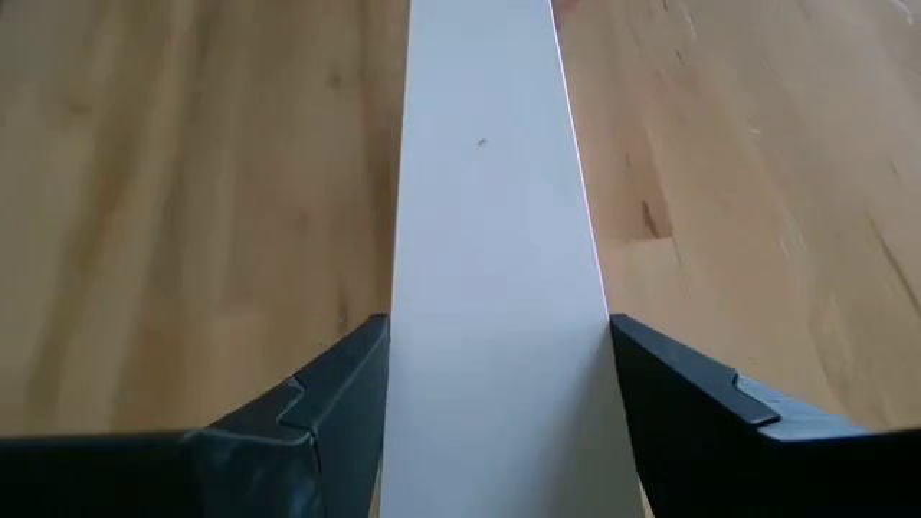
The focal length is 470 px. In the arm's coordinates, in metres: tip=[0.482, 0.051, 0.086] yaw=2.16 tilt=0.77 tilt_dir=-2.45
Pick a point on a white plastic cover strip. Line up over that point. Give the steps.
White plastic cover strip: at (507, 445)
Where the gripper would land: (507, 339)
Gap right in the picture ~ -0.001 m
Gap up in the picture ~ -0.023 m
Picture right, in the arm's axes = (cos(yaw), sin(yaw)) = (cos(2.16), sin(2.16)) = (-0.556, 0.831)
Picture up, in the arm's axes = (-sin(yaw), cos(yaw)) = (-0.831, -0.556)
Move = gap right * picture right + gap up * picture up = -0.001 * (-0.556, 0.831) + (-0.023) * (-0.831, -0.556) = (0.020, 0.012) m
Goal = tip + move = (0.482, 0.051) + (0.020, 0.012) = (0.502, 0.063) m
Length of the move = sqrt(0.020**2 + 0.012**2) = 0.023 m
Lined up before the move (within 0.02 m)? 0.023 >= 0.02, so no
